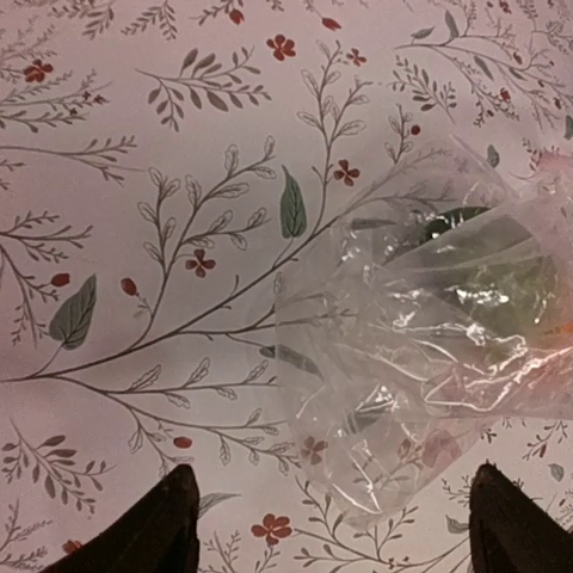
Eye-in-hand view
Input: From the wrist camera, does the green leaf at (x=71, y=322) show up left or right of the gripper?
Output: left
Input: What depth does the camera see the green leaf at (x=71, y=322) at, in inches? Roughly is fine. Leave out the unit.
Output: 6
